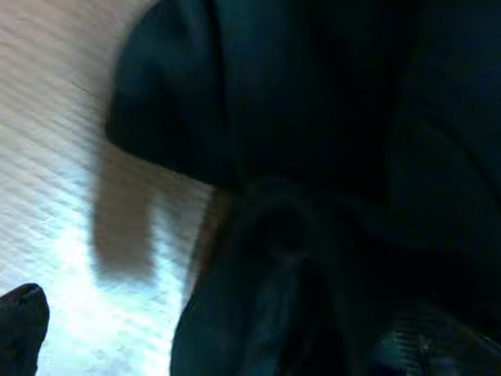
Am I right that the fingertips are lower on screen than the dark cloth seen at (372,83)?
yes

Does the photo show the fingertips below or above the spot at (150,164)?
below

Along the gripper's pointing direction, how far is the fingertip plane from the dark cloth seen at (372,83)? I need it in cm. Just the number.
4.2

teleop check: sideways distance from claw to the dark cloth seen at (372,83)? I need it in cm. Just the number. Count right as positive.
4.7

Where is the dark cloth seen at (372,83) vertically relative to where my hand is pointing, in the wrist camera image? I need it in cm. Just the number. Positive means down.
-4.7

